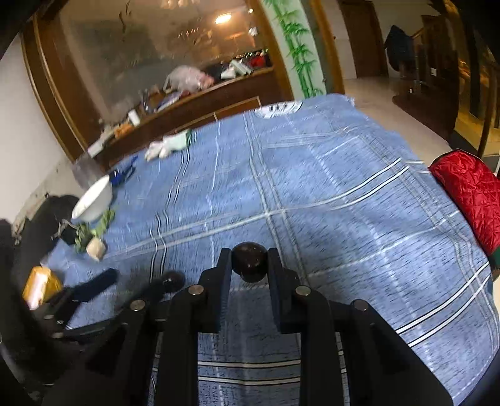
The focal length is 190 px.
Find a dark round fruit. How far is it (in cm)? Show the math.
Location: (249, 262)
Edges: (248, 241), (250, 283)
Size in the image = √((250 - 248)² + (283 - 241)²) = 42 px
Real size ≈ 2.7 cm
Distance from the camera = focal length × real size / size in the image = 190 × 2.7 / 42 = 12.2 cm
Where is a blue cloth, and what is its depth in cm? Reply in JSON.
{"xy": [312, 187], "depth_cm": 21.5}
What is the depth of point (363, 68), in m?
2.74
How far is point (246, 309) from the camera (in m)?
0.14
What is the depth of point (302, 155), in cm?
25.1
